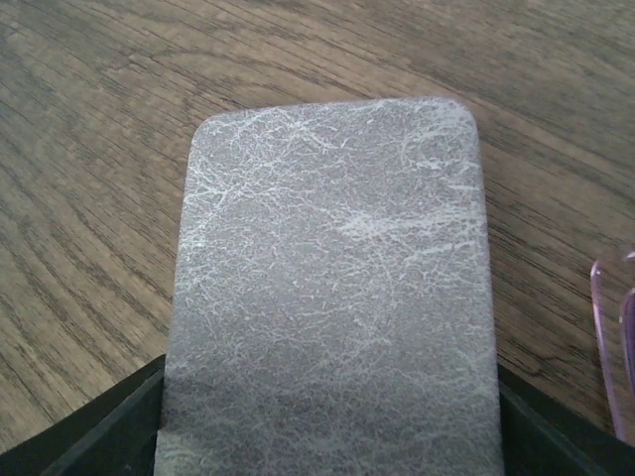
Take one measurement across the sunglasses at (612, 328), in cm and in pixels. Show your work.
Actual size: about 4.3 cm
Edges: (612, 249), (612, 423)
Size in the image = 423 - 249 = 174 px
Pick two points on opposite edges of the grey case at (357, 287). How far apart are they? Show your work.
Actual size: about 6.3 cm
Edges: (175, 287), (490, 287)
Size in the image = 490 - 175 = 315 px
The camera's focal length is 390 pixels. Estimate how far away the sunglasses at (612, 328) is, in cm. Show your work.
Depth = focal length * actual size / size in the image = 390 * 4.3 / 174 = 9.6 cm
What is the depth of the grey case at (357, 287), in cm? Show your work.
Depth = focal length * actual size / size in the image = 390 * 6.3 / 315 = 7.8 cm
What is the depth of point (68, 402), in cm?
11.8
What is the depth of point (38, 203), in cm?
13.8
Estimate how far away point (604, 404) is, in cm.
9.2
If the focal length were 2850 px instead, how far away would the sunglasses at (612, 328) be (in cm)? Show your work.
Depth = focal length * actual size / size in the image = 2850 * 4.3 / 174 = 70.4 cm
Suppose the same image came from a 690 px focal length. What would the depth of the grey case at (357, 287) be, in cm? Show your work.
Depth = focal length * actual size / size in the image = 690 * 6.3 / 315 = 13.8 cm
